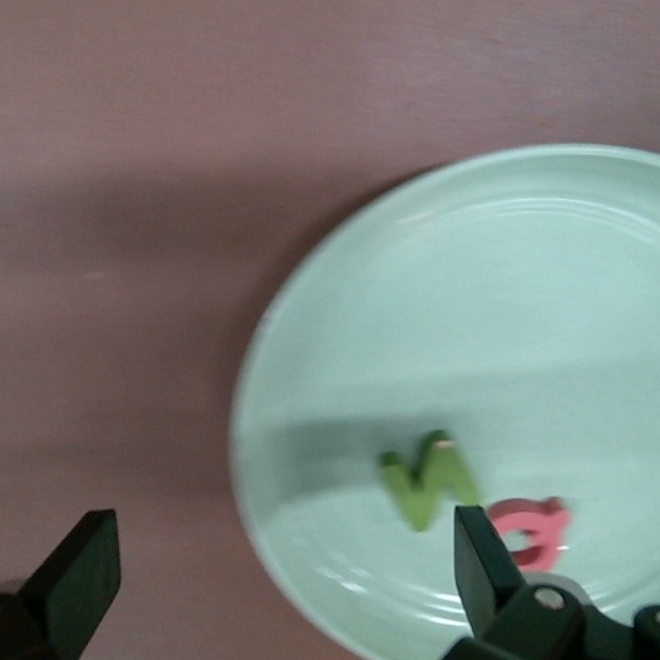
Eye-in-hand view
**Question:** what correction lines the end effector up with the pale green plate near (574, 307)? horizontal and vertical
Use cm.
**Answer:** right 10, up 6

**Question:** Give the along-axis distance from the fingertip plane to the pale green plate. Use cm. Leave out the unit.
**Answer:** 4

**Question:** Identify whether the green N-shaped toy letter near (416, 490) is left or right of the gripper in the image.
**Answer:** right

**Question:** I need the approach-axis distance from the fingertips to the green N-shaped toy letter near (416, 490). Use cm. Leave out the unit.
**Answer:** 4

